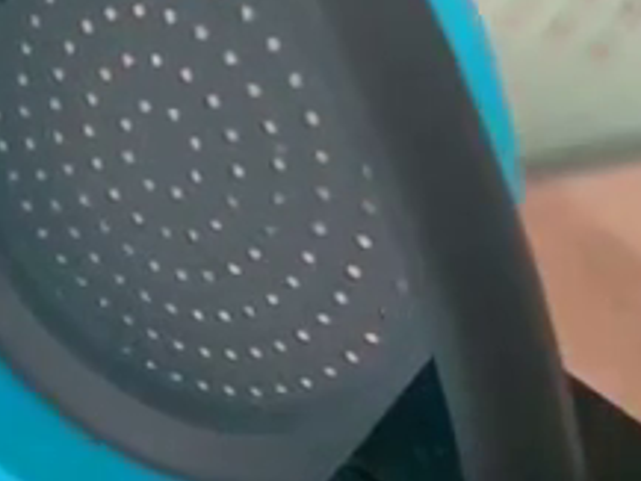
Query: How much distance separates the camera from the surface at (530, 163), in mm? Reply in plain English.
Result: The distance from the camera to the surface at (530, 163) is 194 mm.
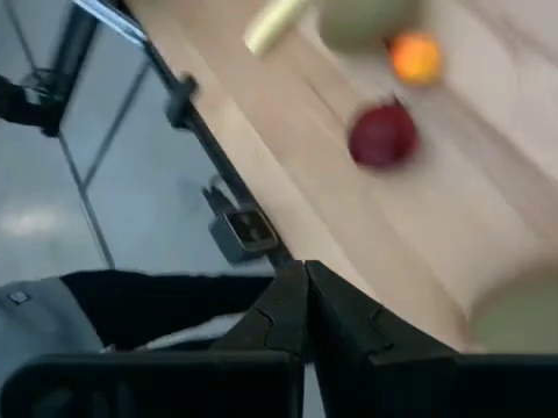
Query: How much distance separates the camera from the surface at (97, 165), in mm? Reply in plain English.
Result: The distance from the camera to the surface at (97, 165) is 2239 mm.
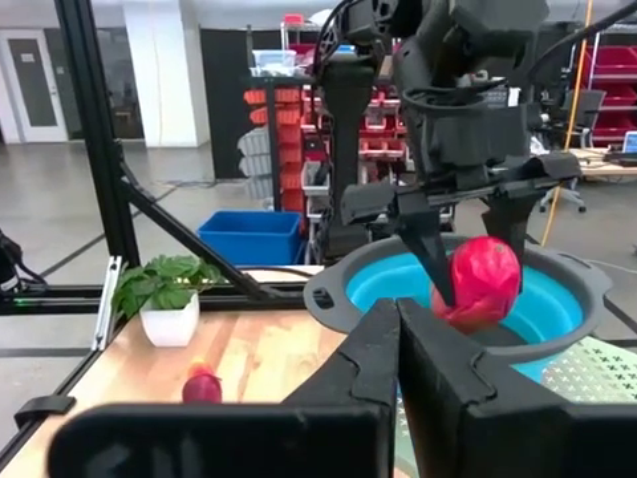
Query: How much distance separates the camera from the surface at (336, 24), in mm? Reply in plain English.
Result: The distance from the camera to the surface at (336, 24) is 518 mm.
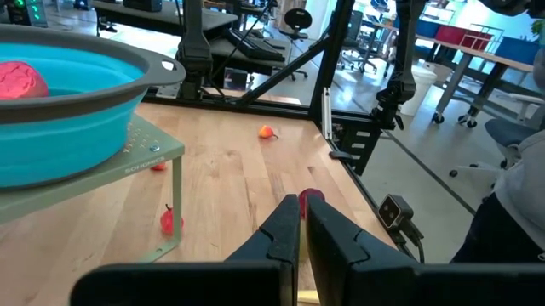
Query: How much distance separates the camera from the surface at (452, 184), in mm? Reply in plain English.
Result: The distance from the camera to the surface at (452, 184) is 2372 mm.
